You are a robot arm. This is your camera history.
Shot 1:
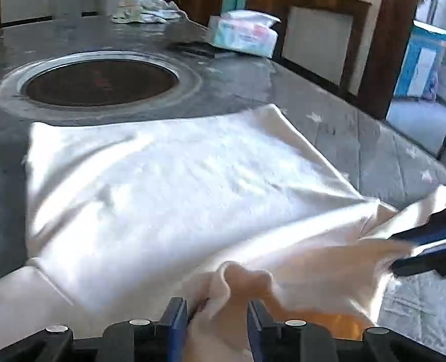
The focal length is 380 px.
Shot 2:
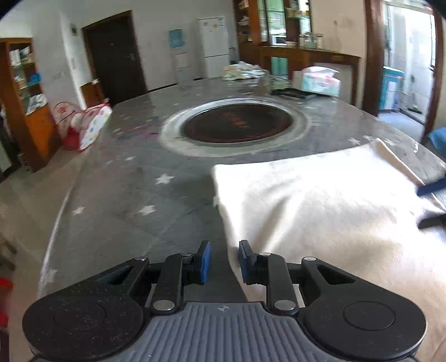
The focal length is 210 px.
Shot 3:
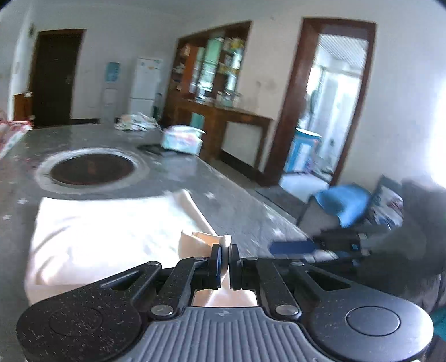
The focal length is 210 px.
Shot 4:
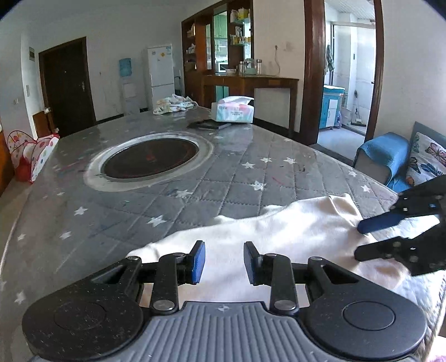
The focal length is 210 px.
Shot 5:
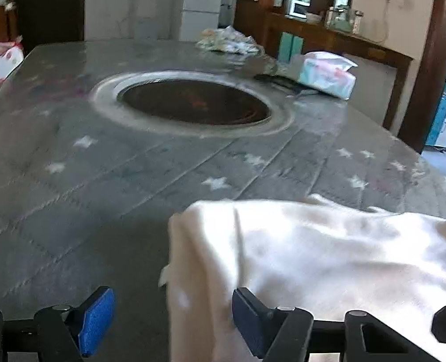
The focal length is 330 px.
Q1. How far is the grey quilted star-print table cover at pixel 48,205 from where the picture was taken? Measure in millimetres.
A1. 236

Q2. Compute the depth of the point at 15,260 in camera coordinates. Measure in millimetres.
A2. 181

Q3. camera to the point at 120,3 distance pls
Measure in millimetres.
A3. 3695

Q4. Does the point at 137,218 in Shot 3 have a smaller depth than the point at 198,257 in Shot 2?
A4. No.

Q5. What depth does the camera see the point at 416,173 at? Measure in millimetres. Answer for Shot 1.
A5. 416

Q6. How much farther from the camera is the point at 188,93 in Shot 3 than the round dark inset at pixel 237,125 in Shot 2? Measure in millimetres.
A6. 3662

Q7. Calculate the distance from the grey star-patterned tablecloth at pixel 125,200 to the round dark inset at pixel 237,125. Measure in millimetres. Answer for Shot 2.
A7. 256

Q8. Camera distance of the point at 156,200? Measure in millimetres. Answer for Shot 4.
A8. 310

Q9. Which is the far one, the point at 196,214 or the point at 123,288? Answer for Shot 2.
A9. point at 196,214

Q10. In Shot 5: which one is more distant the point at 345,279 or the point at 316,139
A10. point at 316,139

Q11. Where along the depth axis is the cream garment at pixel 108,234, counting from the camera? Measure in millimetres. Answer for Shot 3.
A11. 270

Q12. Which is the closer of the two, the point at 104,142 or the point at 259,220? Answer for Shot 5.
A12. point at 259,220

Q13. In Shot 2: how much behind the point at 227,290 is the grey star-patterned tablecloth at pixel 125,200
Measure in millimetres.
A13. 100

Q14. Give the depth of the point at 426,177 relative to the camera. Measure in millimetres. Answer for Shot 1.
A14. 411

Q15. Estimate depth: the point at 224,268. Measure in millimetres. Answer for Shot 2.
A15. 169

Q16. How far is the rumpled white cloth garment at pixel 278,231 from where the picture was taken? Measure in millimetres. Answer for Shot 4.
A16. 213

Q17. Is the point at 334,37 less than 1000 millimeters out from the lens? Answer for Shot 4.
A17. No.

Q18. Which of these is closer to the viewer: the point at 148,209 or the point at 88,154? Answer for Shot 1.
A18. point at 148,209

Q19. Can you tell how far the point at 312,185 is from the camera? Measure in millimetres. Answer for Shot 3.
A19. 2988

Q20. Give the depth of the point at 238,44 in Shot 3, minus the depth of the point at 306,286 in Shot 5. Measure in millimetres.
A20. 2408

